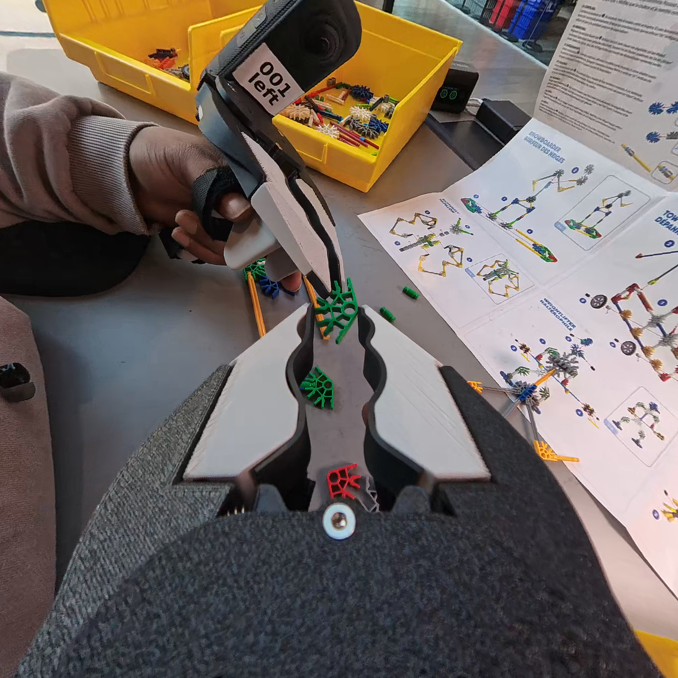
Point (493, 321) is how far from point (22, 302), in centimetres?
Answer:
They're about 42.7 cm apart.
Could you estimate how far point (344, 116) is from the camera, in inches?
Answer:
Depth: 18.1 in.
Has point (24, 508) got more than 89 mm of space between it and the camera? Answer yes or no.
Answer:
yes
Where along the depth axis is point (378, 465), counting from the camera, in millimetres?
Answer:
Around 74 mm.
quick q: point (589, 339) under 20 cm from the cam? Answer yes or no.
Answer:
no
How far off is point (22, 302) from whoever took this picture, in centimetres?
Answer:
Point (22, 302) sits about 23.2 cm away.
